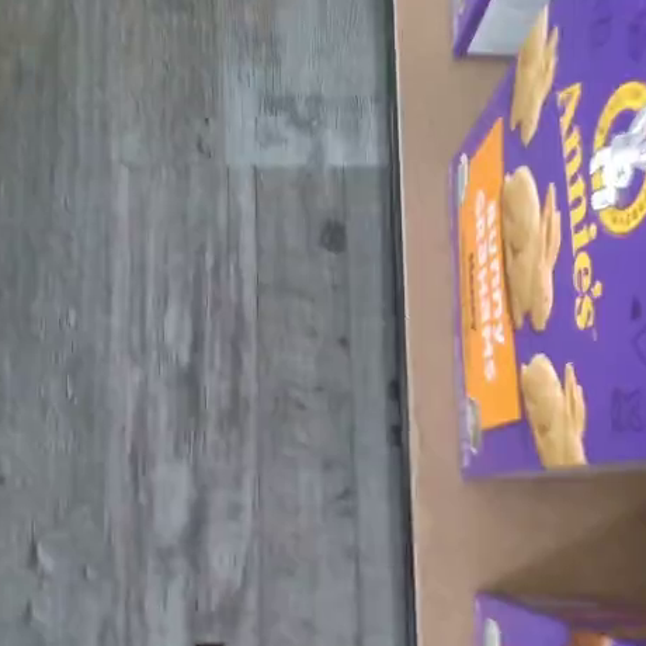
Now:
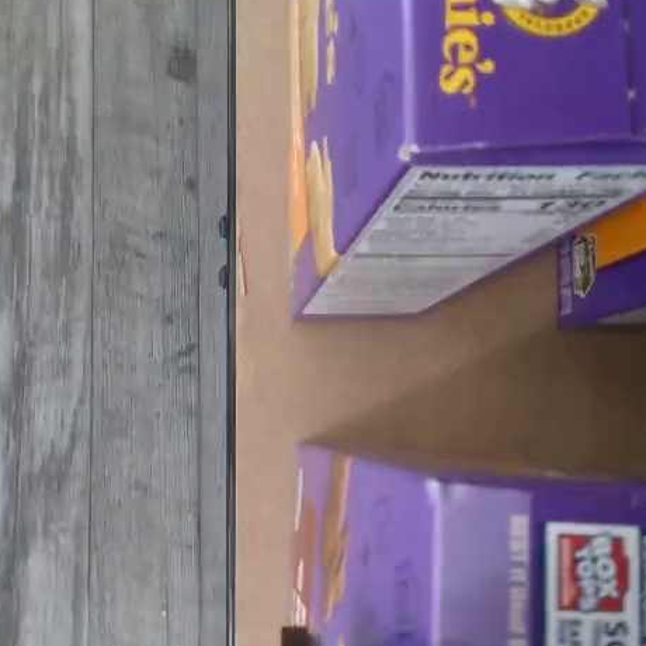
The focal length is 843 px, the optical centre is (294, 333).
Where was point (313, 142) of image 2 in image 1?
[540, 355]
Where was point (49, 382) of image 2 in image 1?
[223, 525]
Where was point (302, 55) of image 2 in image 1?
[514, 277]
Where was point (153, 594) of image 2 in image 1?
out of view
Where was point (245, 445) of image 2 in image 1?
[426, 594]
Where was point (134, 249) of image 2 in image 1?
[295, 401]
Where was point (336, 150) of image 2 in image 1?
[593, 384]
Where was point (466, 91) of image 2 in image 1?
out of view
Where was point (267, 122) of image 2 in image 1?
[433, 301]
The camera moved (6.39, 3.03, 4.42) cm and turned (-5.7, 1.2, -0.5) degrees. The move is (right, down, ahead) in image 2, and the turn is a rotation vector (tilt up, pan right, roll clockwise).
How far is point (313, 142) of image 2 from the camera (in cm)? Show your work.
Same point in image 1: (540, 355)
Lens distortion: small
Without the rotation = (540, 355) rotated by (5.7, -1.2, 0.5) degrees = (522, 273)
Parallax in x = 522 - 313 = 209 px
Pixels from centre = 522 - 294 = 228 px
Depth = (focal length · move right - pixels from centre · move ahead) / parallax = (843 · 6.39 - 228 · 4.42) / 209 = (5386.77 - 1007.76) / 209 = 4379.01 / 209 = 21.0 cm
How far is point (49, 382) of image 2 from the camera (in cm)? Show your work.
Same point in image 1: (223, 525)
Lens distortion: small
Without the rotation = (223, 525) rotated by (5.7, -1.2, 0.5) degrees = (205, 438)
Parallax in x = 205 - 49 = 156 px
Pixels from centre = 205 - 294 = -89 px
Depth = (focal length · move right - pixels from centre · move ahead) / parallax = (843 · 6.39 - (-89) · 4.42) / 156 = (5386.77 - (-393.38)) / 156 = 5780.15 / 156 = 37.1 cm
